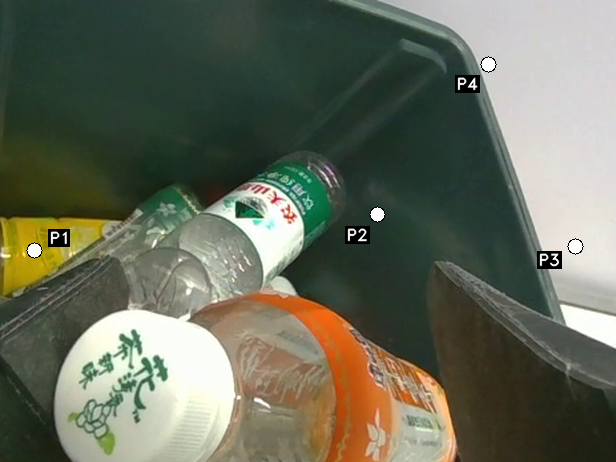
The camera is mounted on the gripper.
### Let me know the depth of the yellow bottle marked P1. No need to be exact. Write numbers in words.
seventeen inches

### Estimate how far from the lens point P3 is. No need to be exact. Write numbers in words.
thirty-one inches

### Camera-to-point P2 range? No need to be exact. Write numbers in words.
sixteen inches

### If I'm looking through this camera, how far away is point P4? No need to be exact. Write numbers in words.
eighteen inches

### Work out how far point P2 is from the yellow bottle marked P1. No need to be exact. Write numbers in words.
ten inches

